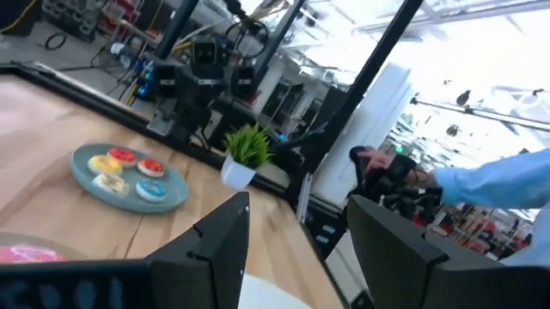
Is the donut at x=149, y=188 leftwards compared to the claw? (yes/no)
Yes.
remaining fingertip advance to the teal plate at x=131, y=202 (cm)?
Roughly 23.8 cm.
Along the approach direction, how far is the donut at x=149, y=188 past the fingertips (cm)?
Roughly 28.5 cm ahead of the tips.
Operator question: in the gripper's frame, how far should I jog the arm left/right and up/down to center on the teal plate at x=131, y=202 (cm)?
Move the gripper 21.2 cm left and 13.2 cm down.
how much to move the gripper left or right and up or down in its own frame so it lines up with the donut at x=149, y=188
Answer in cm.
To line the gripper up with the donut at x=149, y=188 in its own frame, it should move 20.6 cm left and 13.4 cm down.
